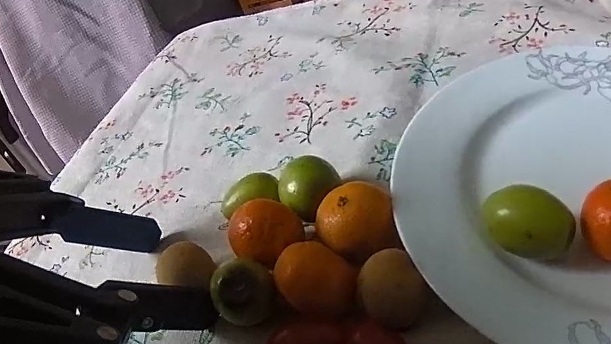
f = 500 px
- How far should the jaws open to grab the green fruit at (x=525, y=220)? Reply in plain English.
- It's about 3.6 cm across.
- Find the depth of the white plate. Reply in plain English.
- The depth is 23.6 cm.
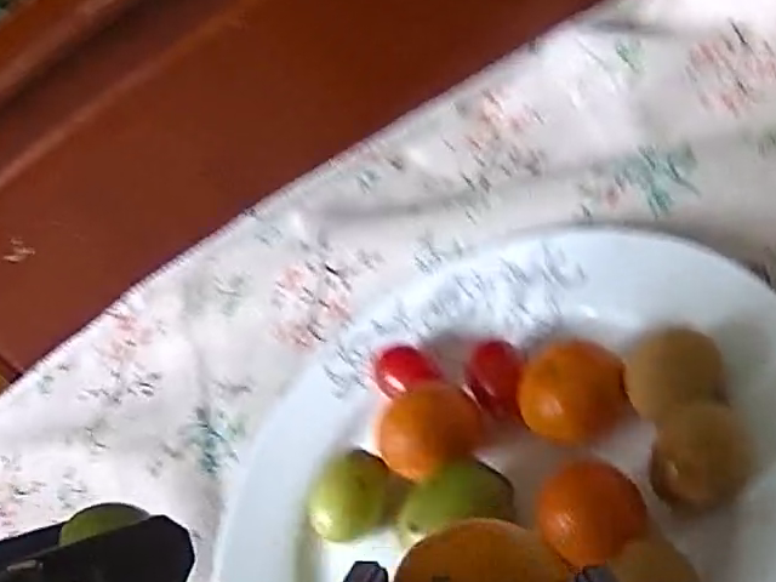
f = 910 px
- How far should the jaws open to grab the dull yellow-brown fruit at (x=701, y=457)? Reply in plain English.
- It's about 2.8 cm across.
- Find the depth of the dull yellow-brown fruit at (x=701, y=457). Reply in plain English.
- The depth is 23.0 cm.
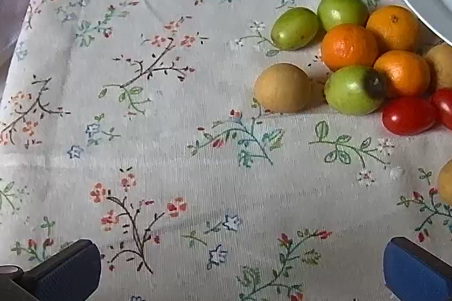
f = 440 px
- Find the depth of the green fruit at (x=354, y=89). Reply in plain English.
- The depth is 21.9 cm.
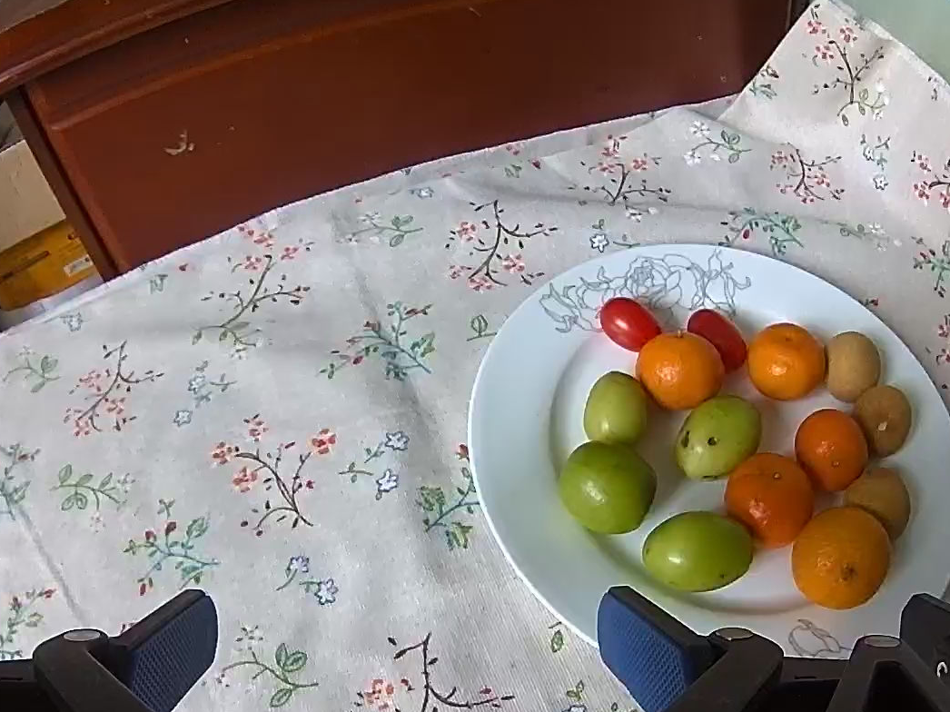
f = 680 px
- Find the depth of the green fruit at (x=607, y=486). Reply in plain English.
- The depth is 21.3 cm.
